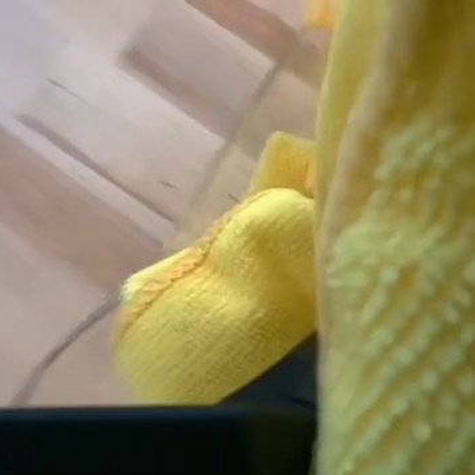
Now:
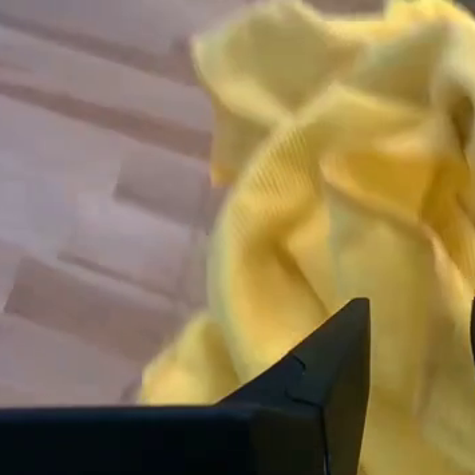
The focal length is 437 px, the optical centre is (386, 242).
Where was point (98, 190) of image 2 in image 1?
[97, 44]
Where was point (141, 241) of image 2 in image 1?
[140, 130]
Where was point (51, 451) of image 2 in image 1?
on the gripper
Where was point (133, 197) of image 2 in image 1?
[144, 67]
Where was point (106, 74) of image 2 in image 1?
out of view
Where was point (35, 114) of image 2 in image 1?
out of view
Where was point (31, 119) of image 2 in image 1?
out of view
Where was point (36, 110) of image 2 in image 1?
out of view
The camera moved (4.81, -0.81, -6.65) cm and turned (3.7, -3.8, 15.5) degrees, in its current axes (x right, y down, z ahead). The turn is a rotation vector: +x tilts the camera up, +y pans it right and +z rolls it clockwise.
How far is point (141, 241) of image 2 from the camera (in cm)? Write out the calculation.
Match in image 1: (140, 130)
Lens distortion: small
With the camera's turn undone = (140, 130) rotated by (-3.7, 3.8, -15.5) degrees = (163, 225)
Parallax in x = 163 - 141 = 22 px
Pixels from centre = 163 - 386 = -223 px
Depth = (focal length * move right - pixels from centre * move ahead) / parallax = (437 * 4.81 - (-223) * (-6.65)) / 22 = (2101.97 - 1482.95) / 22 = 619.02 / 22 = 28.1 cm
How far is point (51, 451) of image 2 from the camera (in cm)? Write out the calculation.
Match in image 1: it moves with the camera, so can't triangulate
Depth: about 3.5 cm
